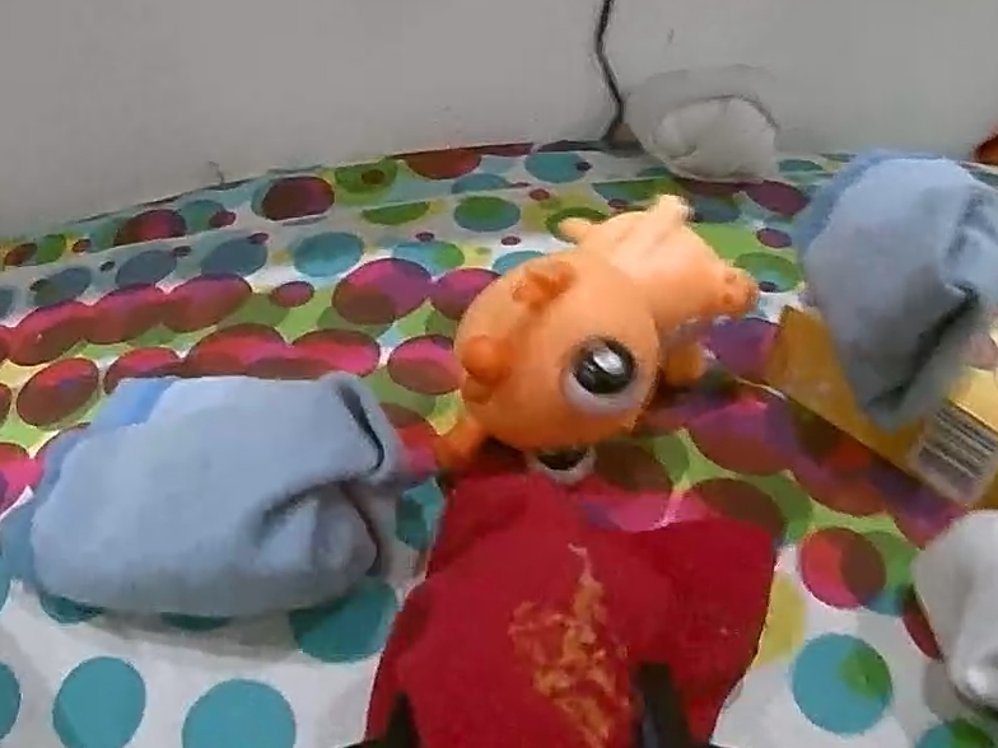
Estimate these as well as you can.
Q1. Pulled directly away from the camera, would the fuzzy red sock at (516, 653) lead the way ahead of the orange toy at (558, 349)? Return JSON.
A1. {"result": "no"}

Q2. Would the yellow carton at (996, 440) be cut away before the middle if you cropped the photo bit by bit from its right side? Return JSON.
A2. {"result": "yes"}

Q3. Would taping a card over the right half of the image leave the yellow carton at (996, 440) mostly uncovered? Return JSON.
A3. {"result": "no"}

